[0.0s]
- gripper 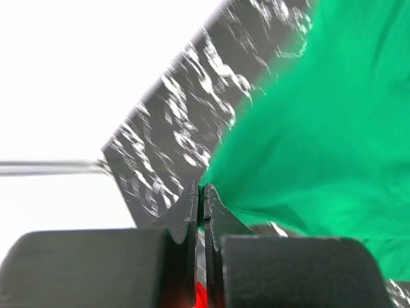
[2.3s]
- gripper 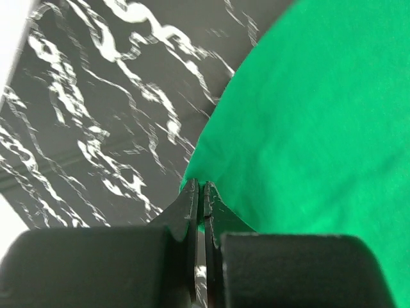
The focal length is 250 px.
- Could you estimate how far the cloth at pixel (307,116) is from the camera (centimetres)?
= 19.5
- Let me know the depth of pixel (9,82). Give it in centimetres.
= 31.3
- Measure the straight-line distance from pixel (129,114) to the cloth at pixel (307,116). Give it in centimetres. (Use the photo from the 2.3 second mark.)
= 16.6
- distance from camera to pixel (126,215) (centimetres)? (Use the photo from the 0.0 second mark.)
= 60.1
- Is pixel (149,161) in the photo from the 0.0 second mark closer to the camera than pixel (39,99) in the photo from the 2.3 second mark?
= No.
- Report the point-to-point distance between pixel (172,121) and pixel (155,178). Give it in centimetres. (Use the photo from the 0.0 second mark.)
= 13.1
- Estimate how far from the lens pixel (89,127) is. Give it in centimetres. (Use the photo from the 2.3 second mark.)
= 27.9
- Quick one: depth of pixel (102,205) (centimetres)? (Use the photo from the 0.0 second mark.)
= 61.9
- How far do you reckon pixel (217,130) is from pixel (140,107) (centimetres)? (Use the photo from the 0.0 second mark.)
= 21.4
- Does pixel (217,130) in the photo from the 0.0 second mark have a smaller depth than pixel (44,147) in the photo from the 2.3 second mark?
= No.
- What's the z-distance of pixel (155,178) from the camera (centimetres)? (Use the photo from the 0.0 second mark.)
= 55.5
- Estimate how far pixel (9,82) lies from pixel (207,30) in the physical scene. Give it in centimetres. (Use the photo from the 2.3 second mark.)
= 27.6
